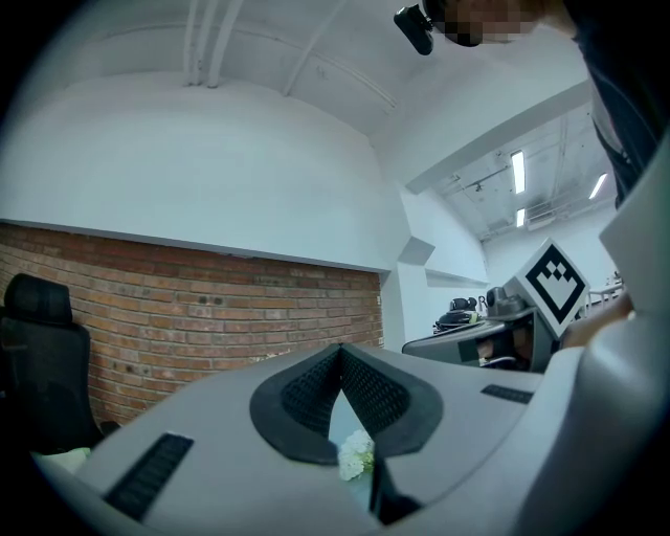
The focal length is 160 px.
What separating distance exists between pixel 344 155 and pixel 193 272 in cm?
139.8

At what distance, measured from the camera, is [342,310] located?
990mm

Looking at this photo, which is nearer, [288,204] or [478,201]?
[288,204]

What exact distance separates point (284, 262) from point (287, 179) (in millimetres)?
490

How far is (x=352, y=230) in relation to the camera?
40.05 inches

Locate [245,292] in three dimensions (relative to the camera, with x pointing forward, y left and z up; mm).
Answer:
(709, 454, -133)

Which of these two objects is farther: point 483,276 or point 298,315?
point 483,276

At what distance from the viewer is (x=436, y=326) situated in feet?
4.44

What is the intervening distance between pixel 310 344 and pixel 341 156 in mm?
1439

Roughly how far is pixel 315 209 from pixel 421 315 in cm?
107.8

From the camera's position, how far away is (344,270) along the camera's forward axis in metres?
1.08

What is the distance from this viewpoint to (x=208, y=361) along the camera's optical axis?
0.53m

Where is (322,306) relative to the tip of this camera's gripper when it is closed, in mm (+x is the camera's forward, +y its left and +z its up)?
(814, 97, -189)

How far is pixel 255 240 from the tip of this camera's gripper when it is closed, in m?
0.70

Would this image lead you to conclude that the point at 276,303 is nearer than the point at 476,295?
Yes

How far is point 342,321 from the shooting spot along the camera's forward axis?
968mm

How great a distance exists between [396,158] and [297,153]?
95.8 cm

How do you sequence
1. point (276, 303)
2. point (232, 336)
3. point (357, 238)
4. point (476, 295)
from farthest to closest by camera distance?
point (476, 295)
point (357, 238)
point (276, 303)
point (232, 336)

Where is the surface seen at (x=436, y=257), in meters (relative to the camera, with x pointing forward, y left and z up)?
(1.610, -1.100, 0.098)

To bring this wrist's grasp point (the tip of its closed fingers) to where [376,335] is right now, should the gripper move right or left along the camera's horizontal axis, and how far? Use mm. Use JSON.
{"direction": "right", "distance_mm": 273}

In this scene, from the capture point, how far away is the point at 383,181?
1.42 meters

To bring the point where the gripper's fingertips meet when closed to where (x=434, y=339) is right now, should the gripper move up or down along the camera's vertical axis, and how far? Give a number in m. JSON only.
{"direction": "down", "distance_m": 0.019}

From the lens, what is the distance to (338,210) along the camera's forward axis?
100.0 centimetres

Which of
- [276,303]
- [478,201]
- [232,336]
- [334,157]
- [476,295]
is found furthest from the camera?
[476,295]

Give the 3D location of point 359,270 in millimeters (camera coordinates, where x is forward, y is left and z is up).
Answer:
(1154, -160, -36)

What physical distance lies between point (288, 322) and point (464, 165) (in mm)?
1718

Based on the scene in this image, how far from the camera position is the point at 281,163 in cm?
84.6
